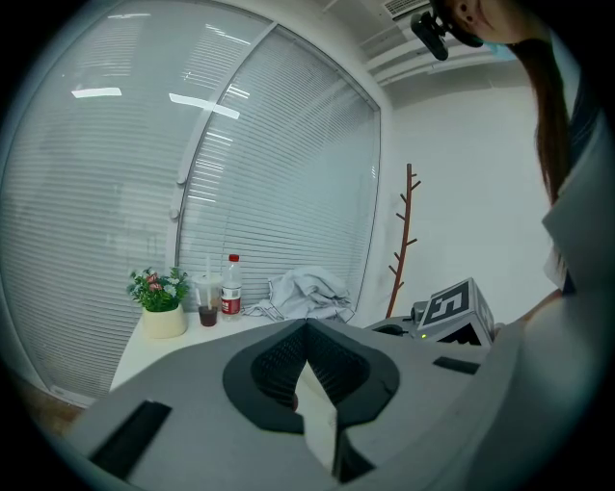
Any idea how far the surface at 185,193 is from the surface at 196,201? That's roughly 1.7 in.
distance the surface at 270,305 and the surface at 414,166 I get 54.7 in.
So how much further back is the surface at 414,166 than the surface at 196,201, then? About 21.2 in.
Work out how far the surface at 422,175 is from the surface at 196,231. I get 56.7 in.
